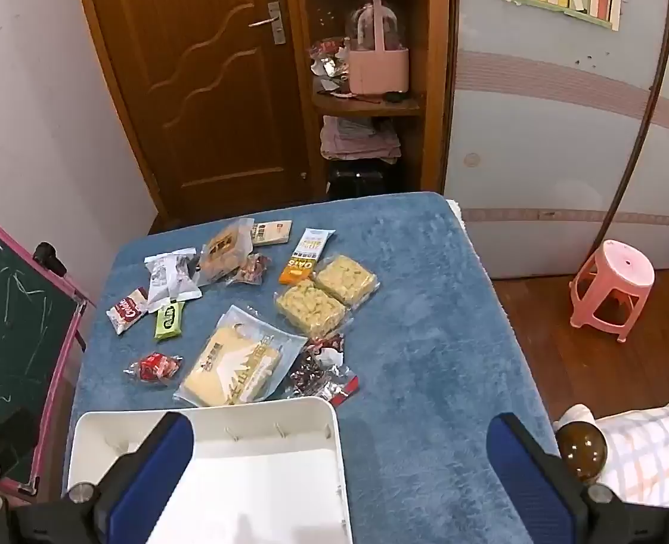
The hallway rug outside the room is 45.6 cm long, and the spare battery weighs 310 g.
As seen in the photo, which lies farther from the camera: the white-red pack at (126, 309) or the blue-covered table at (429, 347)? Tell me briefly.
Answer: The white-red pack is farther.
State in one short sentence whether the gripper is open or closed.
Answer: The gripper is open.
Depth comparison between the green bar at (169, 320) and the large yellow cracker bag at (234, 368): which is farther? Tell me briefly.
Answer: The green bar, I'd say.
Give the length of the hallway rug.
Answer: 45.6 cm
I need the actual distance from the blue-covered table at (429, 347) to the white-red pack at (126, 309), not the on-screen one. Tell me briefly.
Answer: Roughly 0.482 m in a straight line.
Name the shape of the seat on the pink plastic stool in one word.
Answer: Round
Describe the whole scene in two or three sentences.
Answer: A table with a blue cloth holds an assortment of packaged snacks and an empty white bin, with two dark gripper fingers reaching in from the bottom of the view. Behind it are a brown wooden door, open shelves with a pink item on them, and pale sliding panels. A pink plastic stool stands on the wooden floor to the right, and part of a chalkboard with a pink frame shows on the left.
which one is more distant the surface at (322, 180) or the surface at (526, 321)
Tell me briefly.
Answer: The surface at (322, 180) is the more distant one.
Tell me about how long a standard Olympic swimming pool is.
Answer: A standard Olympic swimming pool is 50 metres long.
